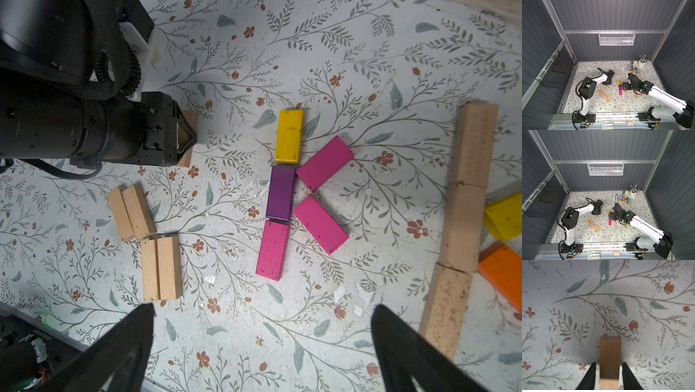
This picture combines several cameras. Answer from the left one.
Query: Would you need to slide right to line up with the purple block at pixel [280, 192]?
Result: yes
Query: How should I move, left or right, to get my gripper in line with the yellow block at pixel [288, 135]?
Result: I'd say right.
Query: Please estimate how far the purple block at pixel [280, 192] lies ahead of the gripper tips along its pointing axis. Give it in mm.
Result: 171 millimetres more.
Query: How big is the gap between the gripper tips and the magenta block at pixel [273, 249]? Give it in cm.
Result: The magenta block at pixel [273, 249] is 16.1 centimetres away.
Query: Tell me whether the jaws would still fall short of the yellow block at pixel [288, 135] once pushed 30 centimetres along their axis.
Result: no
